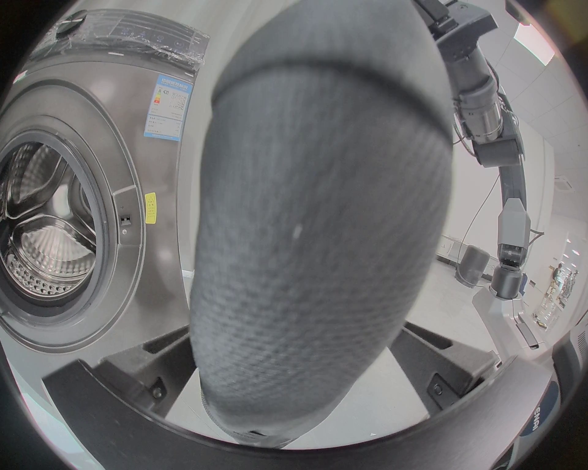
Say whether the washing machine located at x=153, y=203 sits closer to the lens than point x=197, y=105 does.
Yes

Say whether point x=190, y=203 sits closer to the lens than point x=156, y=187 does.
No

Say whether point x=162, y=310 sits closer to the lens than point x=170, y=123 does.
No

